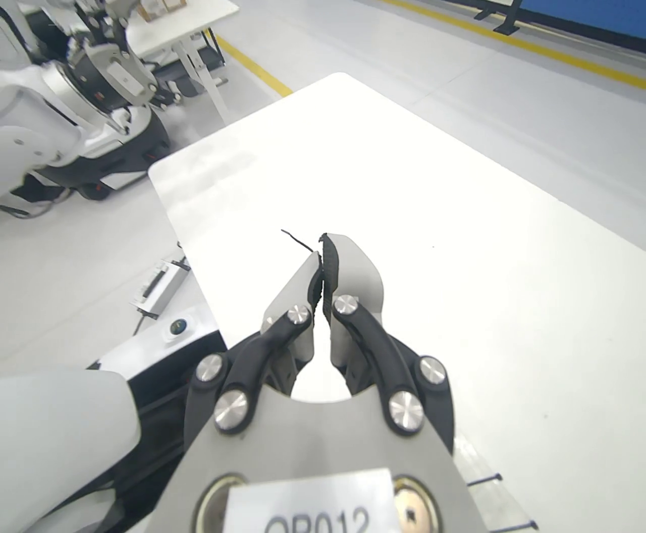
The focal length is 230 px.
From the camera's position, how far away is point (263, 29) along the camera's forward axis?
207.9 centimetres

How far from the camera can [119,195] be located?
52.39 inches

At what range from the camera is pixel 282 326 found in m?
0.081

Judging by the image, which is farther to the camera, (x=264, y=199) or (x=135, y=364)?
(x=135, y=364)

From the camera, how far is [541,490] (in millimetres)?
242

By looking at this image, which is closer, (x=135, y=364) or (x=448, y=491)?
(x=448, y=491)

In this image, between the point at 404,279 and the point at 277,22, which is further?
the point at 277,22

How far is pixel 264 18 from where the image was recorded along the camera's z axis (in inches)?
84.72

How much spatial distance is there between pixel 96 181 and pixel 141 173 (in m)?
0.206

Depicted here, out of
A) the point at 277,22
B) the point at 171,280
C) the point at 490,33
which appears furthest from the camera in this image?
the point at 277,22

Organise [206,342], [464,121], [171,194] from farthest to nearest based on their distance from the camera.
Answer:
[464,121], [206,342], [171,194]

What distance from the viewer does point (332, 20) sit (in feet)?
6.452

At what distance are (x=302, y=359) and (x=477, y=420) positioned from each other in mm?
310

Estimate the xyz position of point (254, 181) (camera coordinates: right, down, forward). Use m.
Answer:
(-0.178, -0.144, 0.476)

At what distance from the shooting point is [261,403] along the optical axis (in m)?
0.061

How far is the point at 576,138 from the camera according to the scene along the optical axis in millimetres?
1141

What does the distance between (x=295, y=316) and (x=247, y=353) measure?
2.0cm

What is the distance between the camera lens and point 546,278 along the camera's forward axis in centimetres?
33.4

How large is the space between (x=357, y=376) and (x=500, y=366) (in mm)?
315

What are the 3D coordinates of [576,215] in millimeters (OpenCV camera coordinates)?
(388, -56, 367)

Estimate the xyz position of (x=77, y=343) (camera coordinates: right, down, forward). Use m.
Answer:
(-1.187, 0.425, 1.020)

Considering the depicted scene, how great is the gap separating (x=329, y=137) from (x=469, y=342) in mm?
473

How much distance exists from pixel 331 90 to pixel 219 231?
0.445 m
